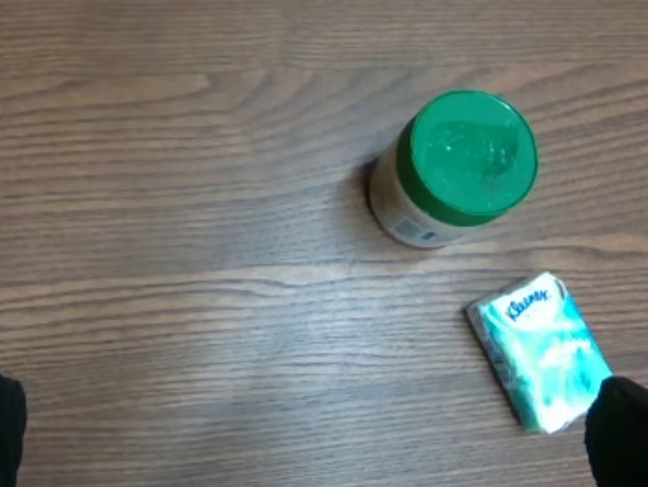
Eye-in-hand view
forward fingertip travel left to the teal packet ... 178 mm
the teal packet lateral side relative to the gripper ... right
